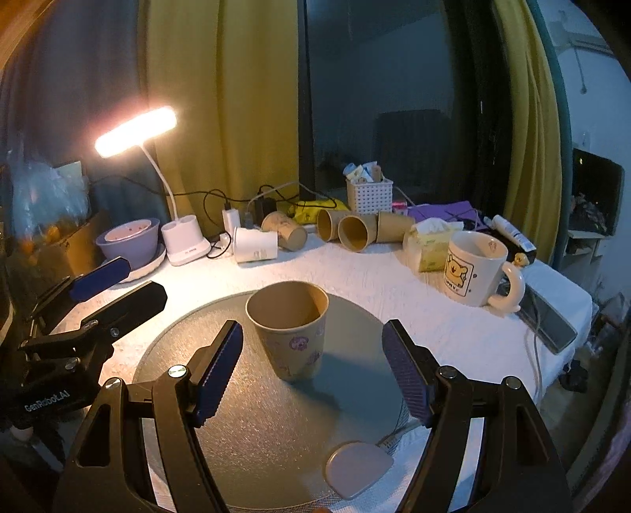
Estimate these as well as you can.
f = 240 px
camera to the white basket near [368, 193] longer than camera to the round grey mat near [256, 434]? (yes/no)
yes
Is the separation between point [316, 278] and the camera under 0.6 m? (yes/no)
yes
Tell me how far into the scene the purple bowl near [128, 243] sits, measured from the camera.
0.383 m
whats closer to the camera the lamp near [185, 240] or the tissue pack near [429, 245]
the tissue pack
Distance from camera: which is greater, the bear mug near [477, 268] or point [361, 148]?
point [361, 148]
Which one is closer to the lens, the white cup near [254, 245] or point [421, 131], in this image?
the white cup near [254, 245]
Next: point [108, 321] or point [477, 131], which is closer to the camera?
point [108, 321]
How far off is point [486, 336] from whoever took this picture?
0.247 m
